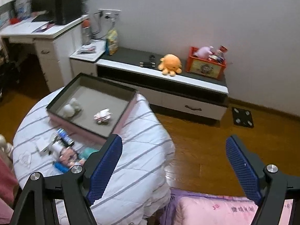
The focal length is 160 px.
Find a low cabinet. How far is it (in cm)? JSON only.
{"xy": [163, 78], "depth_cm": 129.4}
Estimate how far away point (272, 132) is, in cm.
157.5
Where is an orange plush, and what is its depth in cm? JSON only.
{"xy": [170, 64], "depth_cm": 129.5}
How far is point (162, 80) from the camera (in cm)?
131.5
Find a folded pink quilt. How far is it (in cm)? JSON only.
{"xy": [215, 224], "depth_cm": 43.5}
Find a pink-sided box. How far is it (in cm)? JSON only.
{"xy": [121, 123], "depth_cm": 50.0}
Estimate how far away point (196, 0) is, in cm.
119.0
